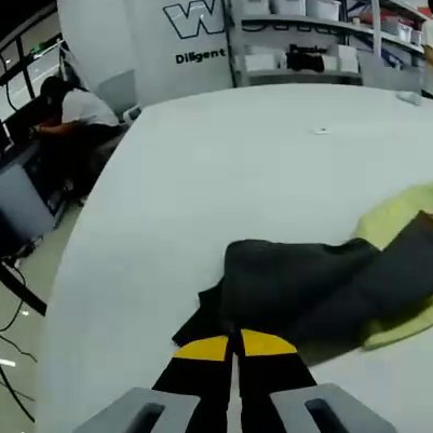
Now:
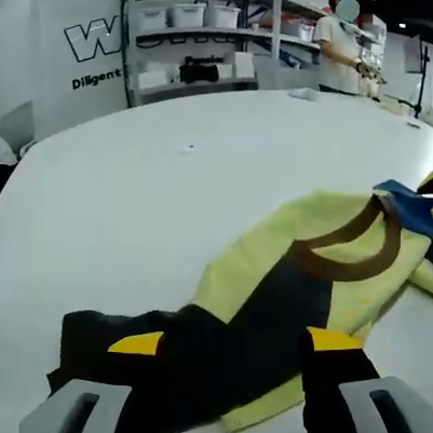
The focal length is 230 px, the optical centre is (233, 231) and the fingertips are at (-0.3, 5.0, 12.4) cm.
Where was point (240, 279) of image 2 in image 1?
[386, 226]
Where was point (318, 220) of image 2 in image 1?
out of view
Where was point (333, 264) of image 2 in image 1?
out of view
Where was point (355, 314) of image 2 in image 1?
out of view
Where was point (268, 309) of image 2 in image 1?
[406, 250]
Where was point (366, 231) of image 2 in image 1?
out of view
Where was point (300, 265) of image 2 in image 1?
[426, 226]
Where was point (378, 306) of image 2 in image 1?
out of view
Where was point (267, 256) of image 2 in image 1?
[402, 217]
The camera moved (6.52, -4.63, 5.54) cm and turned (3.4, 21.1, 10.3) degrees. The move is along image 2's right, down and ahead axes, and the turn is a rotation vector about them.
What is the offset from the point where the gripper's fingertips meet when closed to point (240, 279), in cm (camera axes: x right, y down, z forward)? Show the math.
In image 1: (386, 226)
Lens distortion: too large to triangulate
Depth by eye: about 17.6 cm
Right of the camera = (x - centre x) * depth / focal length = (240 - 233) * 17.6 / 230 = 0.5 cm
Down from the camera = (y - centre y) * depth / focal length = (279 - 231) * 17.6 / 230 = 3.7 cm
Offset = (right, down, depth) - fingertips = (0.5, 3.7, 17.6) - (-0.3, 5.0, 12.4) = (0.8, -1.3, 5.2) cm
Between the fingers? no
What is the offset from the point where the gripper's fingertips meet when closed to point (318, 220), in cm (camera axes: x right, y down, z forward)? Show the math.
In image 1: out of view, so can't triangulate
Depth by eye: about 22.4 cm
Right of the camera: about 8.7 cm
Down from the camera: about -1.1 cm
Offset = (right, down, depth) - fingertips = (8.7, -1.1, 22.4) - (-0.3, 5.0, 12.4) = (9.0, -6.1, 10.0) cm
Between the fingers? no
